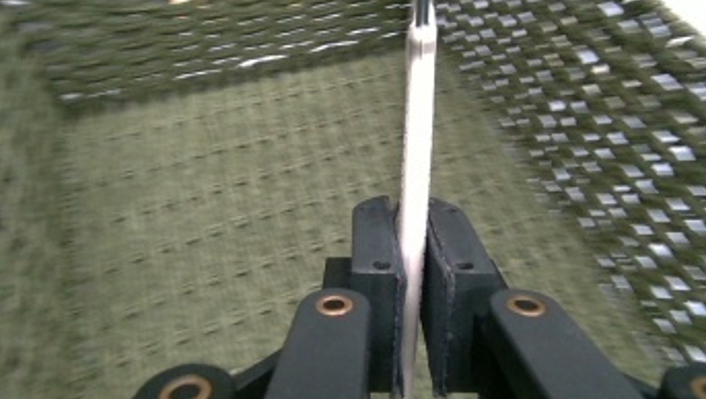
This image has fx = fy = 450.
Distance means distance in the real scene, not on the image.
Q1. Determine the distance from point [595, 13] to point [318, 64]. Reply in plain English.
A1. The estimated distance from point [318, 64] to point [595, 13] is 0.168 metres.

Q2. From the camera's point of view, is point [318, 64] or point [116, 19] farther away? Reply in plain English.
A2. Checking point [116, 19] against point [318, 64], the farther from the camera turns out to be point [318, 64].

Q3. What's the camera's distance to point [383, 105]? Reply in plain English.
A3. The distance between the lens and point [383, 105] is 0.286 metres.

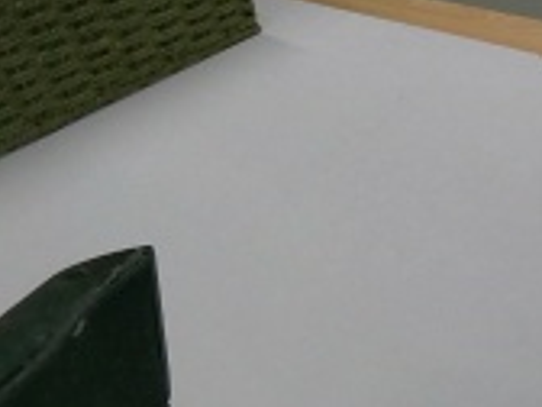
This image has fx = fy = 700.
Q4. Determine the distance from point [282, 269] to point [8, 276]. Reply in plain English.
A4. The estimated distance from point [8, 276] to point [282, 269] is 0.140 metres.

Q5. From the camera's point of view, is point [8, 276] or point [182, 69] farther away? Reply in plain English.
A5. Checking point [182, 69] against point [8, 276], the farther from the camera turns out to be point [182, 69].

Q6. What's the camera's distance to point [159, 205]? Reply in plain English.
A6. The distance between the lens and point [159, 205] is 0.405 metres.

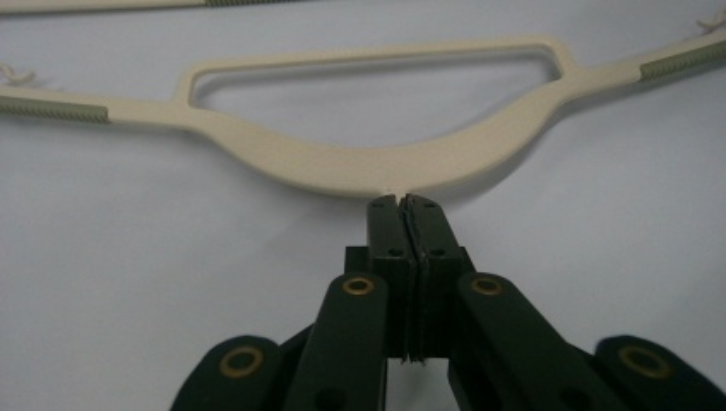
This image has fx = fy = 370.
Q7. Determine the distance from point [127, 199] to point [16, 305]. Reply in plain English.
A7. The estimated distance from point [16, 305] to point [127, 199] is 0.045 metres.

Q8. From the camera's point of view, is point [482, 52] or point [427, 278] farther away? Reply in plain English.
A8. Checking point [427, 278] against point [482, 52], the farther from the camera turns out to be point [482, 52].

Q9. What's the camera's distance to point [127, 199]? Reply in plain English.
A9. The distance between the lens and point [127, 199] is 0.130 metres.

